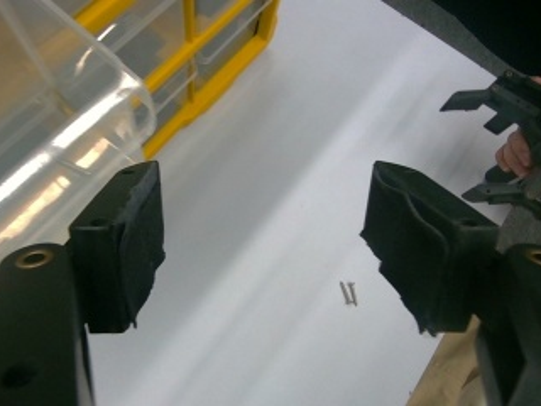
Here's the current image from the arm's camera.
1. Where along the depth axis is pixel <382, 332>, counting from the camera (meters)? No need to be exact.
0.39
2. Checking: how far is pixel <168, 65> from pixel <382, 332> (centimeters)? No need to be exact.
34
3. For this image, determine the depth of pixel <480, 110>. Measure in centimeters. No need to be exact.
50
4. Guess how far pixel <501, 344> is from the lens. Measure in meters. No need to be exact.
0.07
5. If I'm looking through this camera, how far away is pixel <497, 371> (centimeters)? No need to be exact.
7
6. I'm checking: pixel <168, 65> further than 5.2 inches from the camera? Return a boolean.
true
